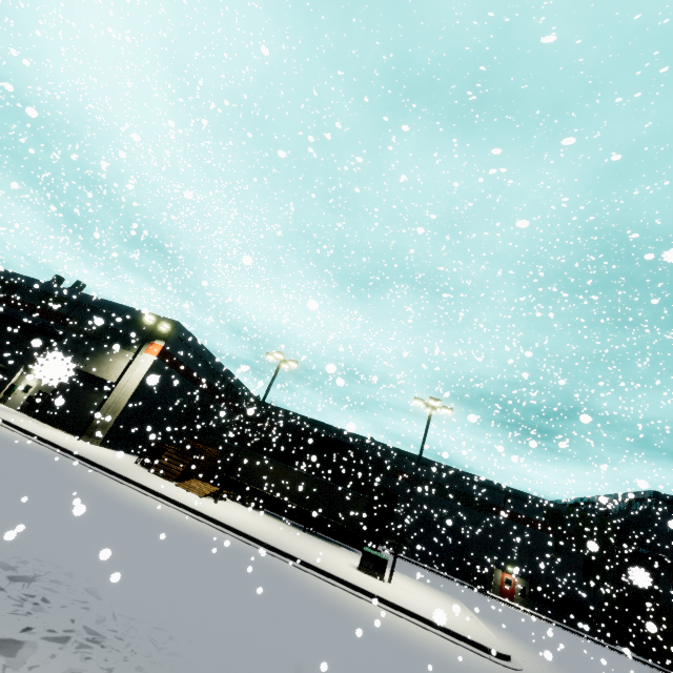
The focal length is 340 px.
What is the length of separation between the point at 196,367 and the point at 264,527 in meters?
18.9

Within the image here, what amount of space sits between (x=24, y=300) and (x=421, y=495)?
4666 cm

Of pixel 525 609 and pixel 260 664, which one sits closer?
pixel 260 664

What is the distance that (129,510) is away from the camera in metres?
12.2

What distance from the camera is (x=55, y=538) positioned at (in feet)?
24.7

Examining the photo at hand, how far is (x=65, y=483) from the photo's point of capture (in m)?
12.4

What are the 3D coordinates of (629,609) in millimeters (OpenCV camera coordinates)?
(32555, 30334, 37406)

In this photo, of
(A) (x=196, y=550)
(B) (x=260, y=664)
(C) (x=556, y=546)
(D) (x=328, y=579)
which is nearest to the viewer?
(B) (x=260, y=664)

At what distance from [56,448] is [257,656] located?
18.0m

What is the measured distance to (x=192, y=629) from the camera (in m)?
6.16

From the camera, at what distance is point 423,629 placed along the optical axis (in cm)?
1237

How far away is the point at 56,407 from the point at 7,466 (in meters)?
18.9

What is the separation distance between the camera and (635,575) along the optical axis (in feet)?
11.3

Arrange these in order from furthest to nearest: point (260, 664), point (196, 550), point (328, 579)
point (328, 579), point (196, 550), point (260, 664)

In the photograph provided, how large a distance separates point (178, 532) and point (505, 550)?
125 feet

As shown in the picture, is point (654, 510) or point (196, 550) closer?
point (196, 550)

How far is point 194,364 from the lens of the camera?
32.5m

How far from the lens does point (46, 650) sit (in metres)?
4.29

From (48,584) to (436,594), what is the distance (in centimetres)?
2074

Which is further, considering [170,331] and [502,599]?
[502,599]

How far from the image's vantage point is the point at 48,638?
4.51 m

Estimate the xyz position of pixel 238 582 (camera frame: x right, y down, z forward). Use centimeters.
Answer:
(-277, 693, 949)

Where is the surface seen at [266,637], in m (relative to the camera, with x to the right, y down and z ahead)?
(-1.45, 6.24, 6.97)
